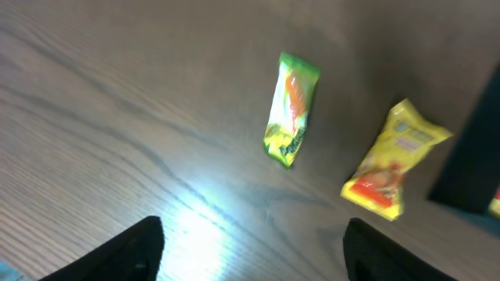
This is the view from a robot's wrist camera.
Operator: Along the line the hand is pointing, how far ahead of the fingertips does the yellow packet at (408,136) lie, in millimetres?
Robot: About 175 millimetres.
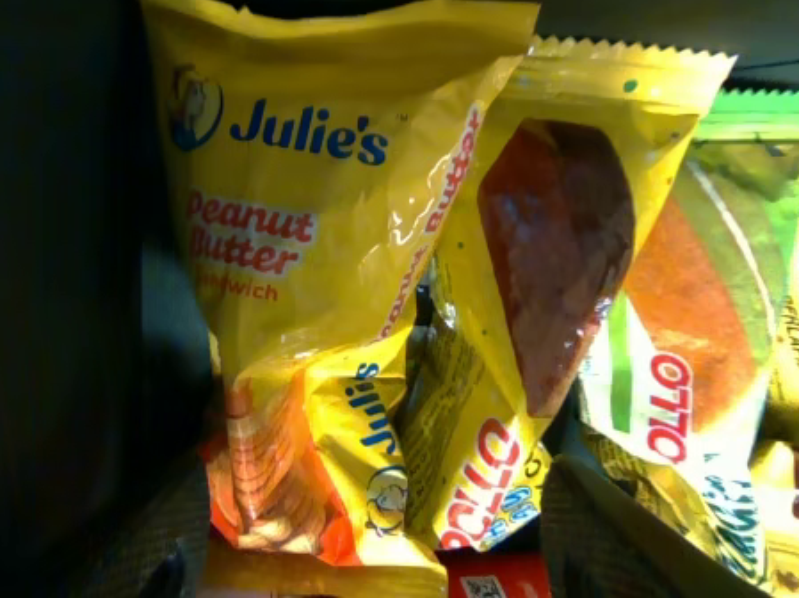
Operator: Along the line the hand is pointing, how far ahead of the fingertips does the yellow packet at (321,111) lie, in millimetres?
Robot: About 12 millimetres.
